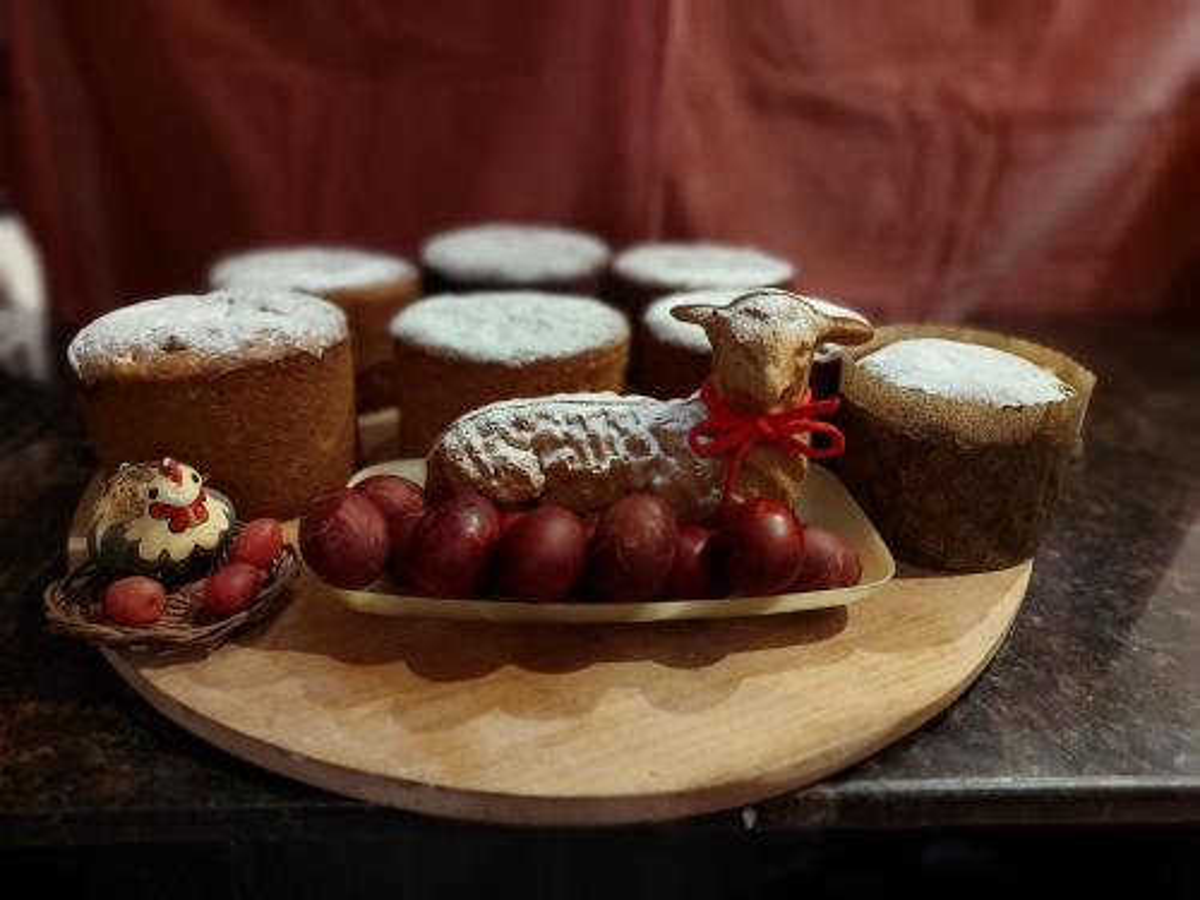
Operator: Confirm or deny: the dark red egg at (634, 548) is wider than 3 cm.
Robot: yep
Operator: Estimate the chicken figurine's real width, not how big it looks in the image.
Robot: around 7.4 cm
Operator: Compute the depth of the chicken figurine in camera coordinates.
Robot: around 80.2 cm
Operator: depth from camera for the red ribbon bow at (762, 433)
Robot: around 82.8 cm
